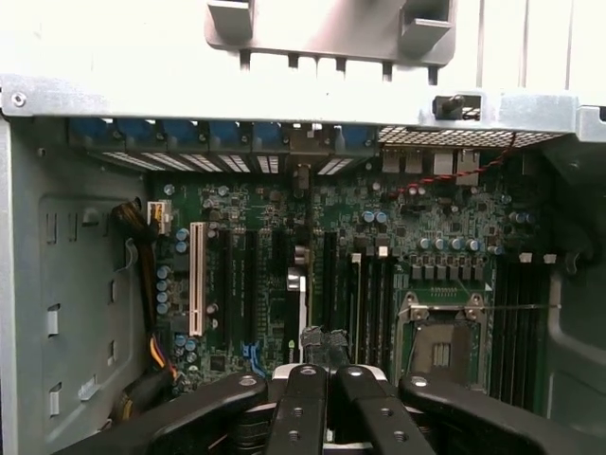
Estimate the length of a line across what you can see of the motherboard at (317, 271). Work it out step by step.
Real size ≈ 27.3 cm
Edge pixels: (156, 273), (495, 270)
Size in the image = √((495 - 156)² + (273 - 270)²) = 339 px
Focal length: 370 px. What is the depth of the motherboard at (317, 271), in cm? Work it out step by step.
Distance = focal length · real size / size in the image = 370 · 27.3 / 339 = 29.8 cm
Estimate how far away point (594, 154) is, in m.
0.218
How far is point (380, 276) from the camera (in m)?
0.298
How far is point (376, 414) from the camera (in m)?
0.084
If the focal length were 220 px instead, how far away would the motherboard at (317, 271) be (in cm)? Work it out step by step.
Distance = focal length · real size / size in the image = 220 · 27.3 / 339 = 17.7 cm
